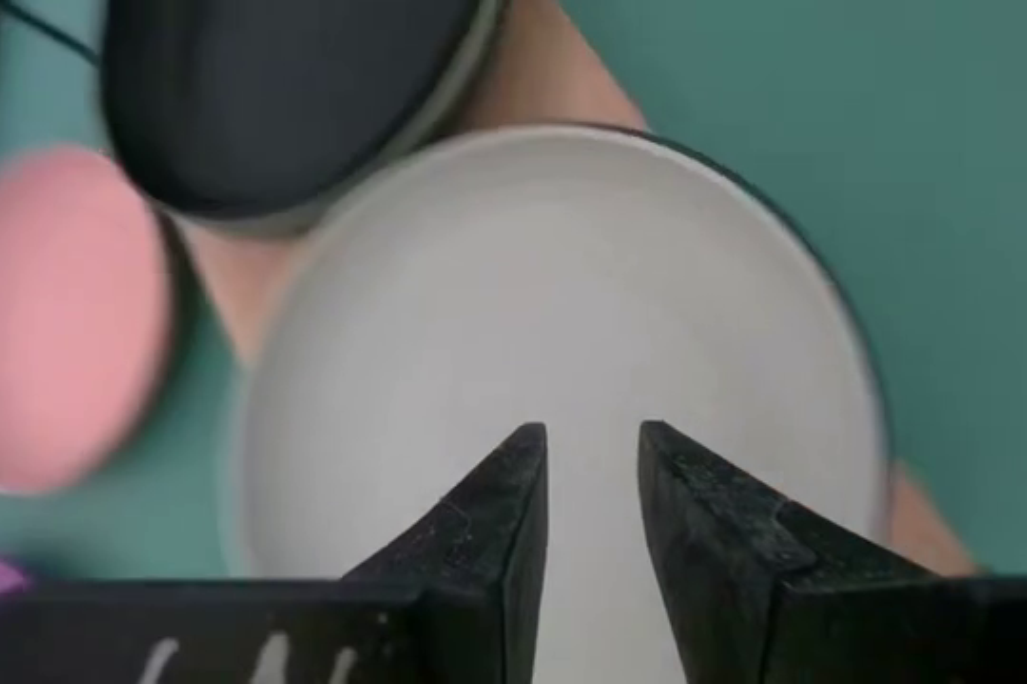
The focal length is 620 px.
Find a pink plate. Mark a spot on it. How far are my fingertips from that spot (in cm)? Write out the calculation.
Where the fingertips would meet: pixel (602, 455), depth ≈ 11.0 cm
Pink plate: pixel (52, 312), depth ≈ 35.8 cm
Forward = object depth − fingertip depth = 35.8 − 11.0 = 24.8 cm
Right of the fingertips ≈ -29.9 cm
Down from the fingertips ≈ -4.0 cm
Total distance = √(forward² + right² + down²) = √(24.8² + (-29.9)² + (-4.0)²) = 39.1 cm
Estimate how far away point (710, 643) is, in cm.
7.6
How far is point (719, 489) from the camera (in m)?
0.077
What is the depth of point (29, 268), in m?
0.367
